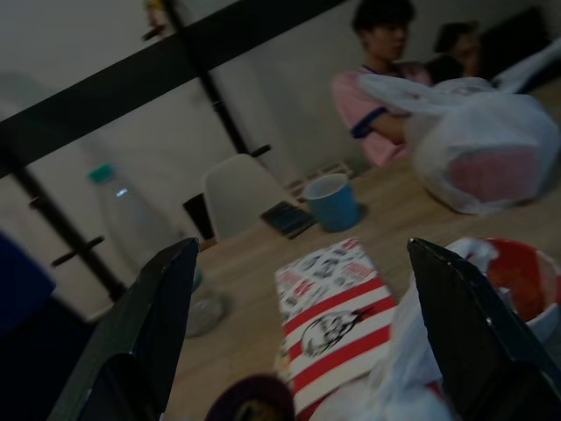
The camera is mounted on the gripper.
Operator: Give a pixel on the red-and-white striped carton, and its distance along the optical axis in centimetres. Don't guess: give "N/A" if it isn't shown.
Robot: column 337, row 315, 37.0 cm
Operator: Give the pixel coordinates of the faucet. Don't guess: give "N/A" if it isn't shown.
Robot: N/A
